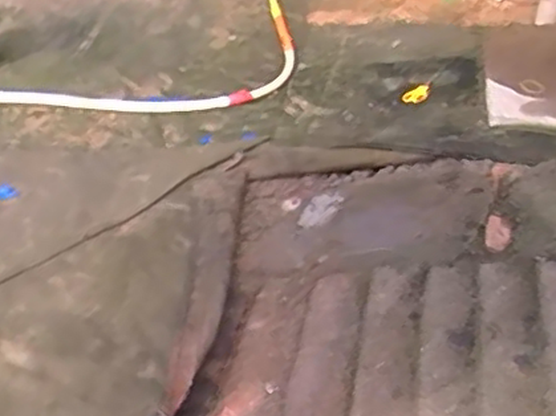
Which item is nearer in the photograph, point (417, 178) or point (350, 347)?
point (350, 347)

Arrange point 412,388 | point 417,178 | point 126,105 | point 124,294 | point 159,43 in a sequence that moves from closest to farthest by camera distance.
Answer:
point 412,388 → point 124,294 → point 417,178 → point 126,105 → point 159,43

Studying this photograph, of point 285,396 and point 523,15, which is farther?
point 523,15

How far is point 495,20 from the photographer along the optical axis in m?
1.738

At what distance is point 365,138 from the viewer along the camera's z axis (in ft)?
4.838

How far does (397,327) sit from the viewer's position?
1.058 meters

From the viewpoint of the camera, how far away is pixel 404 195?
4.352ft

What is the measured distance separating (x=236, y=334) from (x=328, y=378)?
177 millimetres

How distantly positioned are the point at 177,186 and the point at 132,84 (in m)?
0.409

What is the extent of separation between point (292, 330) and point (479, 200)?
1.192 feet

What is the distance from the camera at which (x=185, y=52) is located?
1.802 meters

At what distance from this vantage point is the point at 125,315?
3.850ft

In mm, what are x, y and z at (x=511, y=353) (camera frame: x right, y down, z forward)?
(282, 175, 959)

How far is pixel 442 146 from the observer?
1.403 meters

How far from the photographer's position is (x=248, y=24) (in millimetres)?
1855

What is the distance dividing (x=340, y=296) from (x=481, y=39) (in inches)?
29.99

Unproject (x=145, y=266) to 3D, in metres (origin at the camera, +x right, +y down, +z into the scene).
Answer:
(-0.215, 0.095, 1.263)

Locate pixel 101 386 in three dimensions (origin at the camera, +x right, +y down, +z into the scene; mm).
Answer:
(-245, 246, 1086)

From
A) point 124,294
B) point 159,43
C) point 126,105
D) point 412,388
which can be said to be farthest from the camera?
point 159,43

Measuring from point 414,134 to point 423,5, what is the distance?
1.265 ft

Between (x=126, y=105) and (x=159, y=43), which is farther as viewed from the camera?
(x=159, y=43)

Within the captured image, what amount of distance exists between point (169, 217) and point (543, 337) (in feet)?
2.200

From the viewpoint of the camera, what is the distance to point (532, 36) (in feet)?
5.410
